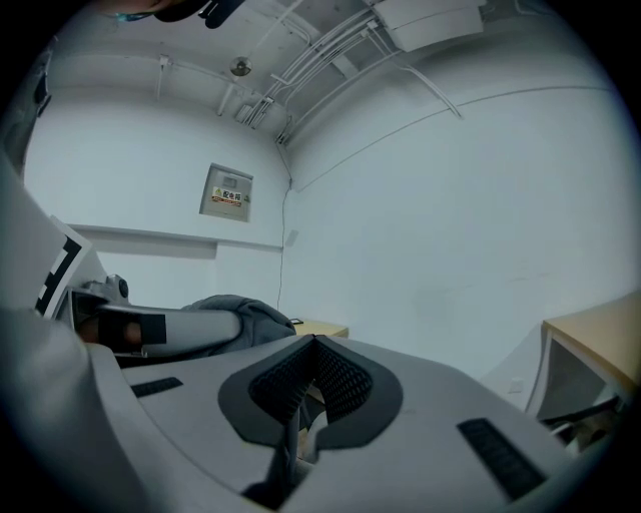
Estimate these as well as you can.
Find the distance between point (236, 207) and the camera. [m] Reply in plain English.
Roughly 1.19 m.
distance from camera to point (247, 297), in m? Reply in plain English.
Roughly 1.18 m.
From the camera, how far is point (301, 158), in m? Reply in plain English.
Point (301, 158) sits about 1.49 m away.
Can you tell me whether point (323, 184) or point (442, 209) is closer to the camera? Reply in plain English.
Point (442, 209), it seems.
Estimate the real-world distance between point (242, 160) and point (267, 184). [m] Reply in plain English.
About 0.35 m, straight-line.
